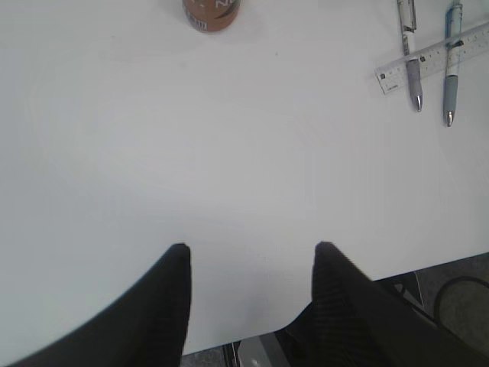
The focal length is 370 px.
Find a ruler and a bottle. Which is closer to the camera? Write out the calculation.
Ruler: pixel (391, 76), depth: about 41.4 cm
Bottle: pixel (209, 15), depth: about 35.8 cm
Compare the depths: 35.8 < 41.4
Closer to the camera: bottle
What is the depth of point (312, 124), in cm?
40.1
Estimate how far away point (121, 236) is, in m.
0.37
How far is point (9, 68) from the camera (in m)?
0.37
